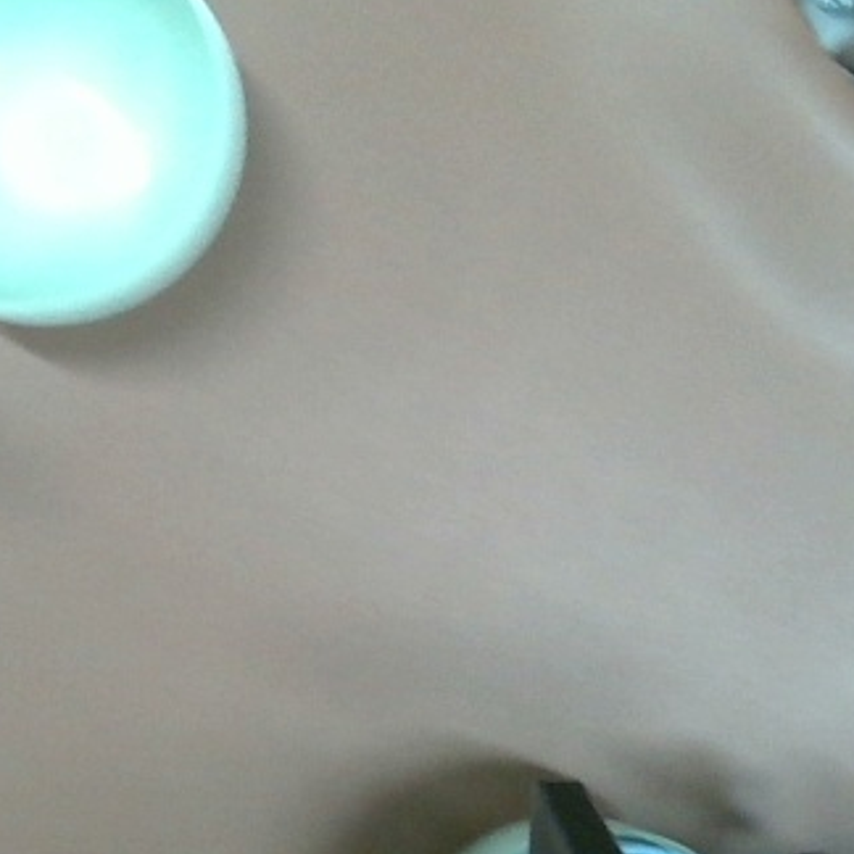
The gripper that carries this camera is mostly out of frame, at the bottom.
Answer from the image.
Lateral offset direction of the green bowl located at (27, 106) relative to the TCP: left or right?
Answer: The answer is left.
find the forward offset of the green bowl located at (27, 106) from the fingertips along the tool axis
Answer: Close to 8.8 inches.
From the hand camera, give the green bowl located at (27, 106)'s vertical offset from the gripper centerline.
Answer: Approximately 6.6 inches up.
